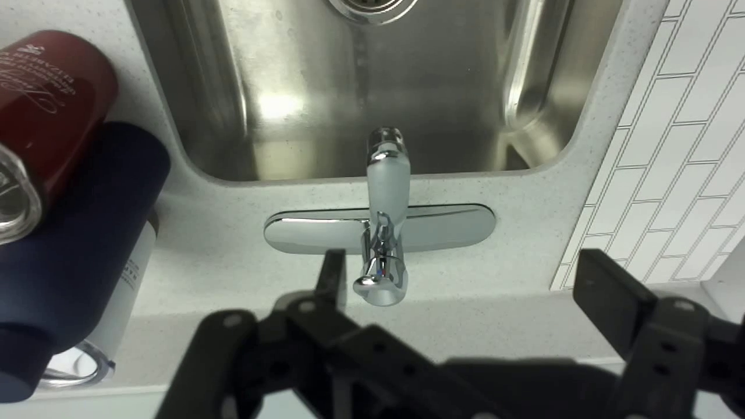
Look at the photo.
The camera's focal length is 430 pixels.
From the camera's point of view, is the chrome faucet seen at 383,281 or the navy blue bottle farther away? The chrome faucet.
